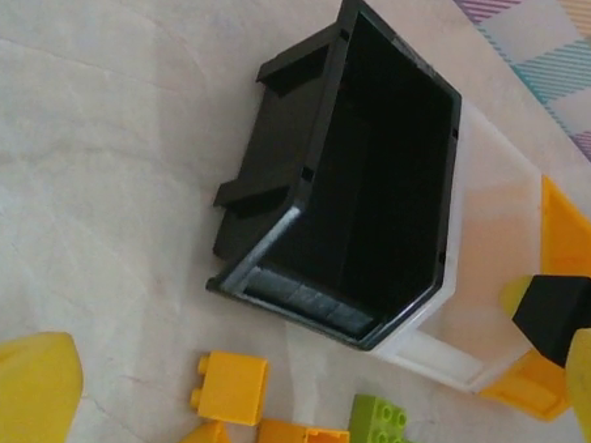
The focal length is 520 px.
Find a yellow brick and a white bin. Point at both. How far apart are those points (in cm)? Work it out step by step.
Yellow brick: pixel (230, 387), depth ≈ 25.6 cm
White bin: pixel (489, 241), depth ≈ 40.4 cm
Offset across the image ≈ 18.6 cm
Depth offset = 40.4 − 25.6 = 14.8 cm
Total distance = √(offset across the image² + depth offset²) = √(18.6² + 14.8²) = 23.8 cm
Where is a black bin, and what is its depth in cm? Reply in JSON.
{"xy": [287, 123], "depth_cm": 27.7}
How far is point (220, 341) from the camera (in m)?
0.283
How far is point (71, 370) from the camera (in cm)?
9.1
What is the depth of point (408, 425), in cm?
36.9
